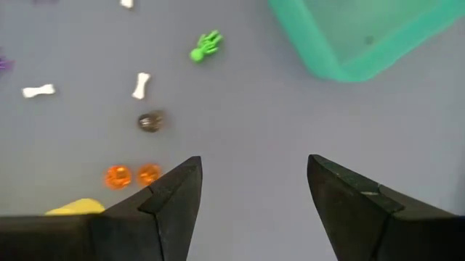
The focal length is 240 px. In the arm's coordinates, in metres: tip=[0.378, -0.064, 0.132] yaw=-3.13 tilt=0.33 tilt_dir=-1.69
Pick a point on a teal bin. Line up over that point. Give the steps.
Teal bin: pixel (351, 35)
Going straight down, the gripper lands at: (236, 144)
Gap right in the image ≈ 0.117 m
Gap up in the image ≈ 0.112 m
Image right, in the arm's axes = (cos(yaw), sin(yaw)) = (cos(-3.13), sin(-3.13)) = (-1.000, -0.012)
Image up, in the arm's axes = (-sin(yaw), cos(yaw)) = (0.012, -1.000)
Move = gap right × image right + gap up × image up = 0.117 × (-1.000, -0.012) + 0.112 × (0.012, -1.000) = (-0.116, -0.113) m
New position = tip + move = (0.378, -0.064) + (-0.116, -0.113) = (0.262, -0.177) m
Length of the move = √((-0.116)² + (-0.113)²) = 0.162 m
Already lined up (within 0.02 m)? 0.162 ≥ 0.02, so no
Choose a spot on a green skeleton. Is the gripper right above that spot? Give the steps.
Green skeleton: pixel (207, 48)
Going straight down, the gripper lands at: (236, 144)
Gap right in the image ≈ -0.028 m
Gap up in the image ≈ 0.093 m
Image right, in the arm's axes = (cos(yaw), sin(yaw)) = (cos(-3.13), sin(-3.13)) = (-1.000, -0.012)
Image up, in the arm's axes = (-sin(yaw), cos(yaw)) = (0.012, -1.000)
Move = gap right × image right + gap up × image up = -0.028 × (-1.000, -0.012) + 0.093 × (0.012, -1.000) = (0.029, -0.093) m
New position = tip + move = (0.378, -0.064) + (0.029, -0.093) = (0.407, -0.157) m
Length of the move = √(0.029² + (-0.093)²) = 0.097 m
Lined up (within 0.02 m)? 0.097 ≥ 0.02, so no
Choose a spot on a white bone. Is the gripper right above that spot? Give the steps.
White bone: pixel (44, 90)
Going straight down, the gripper lands at: (236, 144)
Gap right in the image ≈ -0.182 m
Gap up in the image ≈ 0.053 m
Image right, in the arm's axes = (cos(yaw), sin(yaw)) = (cos(-3.13), sin(-3.13)) = (-1.000, -0.012)
Image up, in the arm's axes = (-sin(yaw), cos(yaw)) = (0.012, -1.000)
Move = gap right × image right + gap up × image up = -0.182 × (-1.000, -0.012) + 0.053 × (0.012, -1.000) = (0.183, -0.051) m
New position = tip + move = (0.378, -0.064) + (0.183, -0.051) = (0.561, -0.115) m
Length of the move = √(0.183² + (-0.051)²) = 0.190 m
Lined up (within 0.02 m)? 0.190 ≥ 0.02, so no
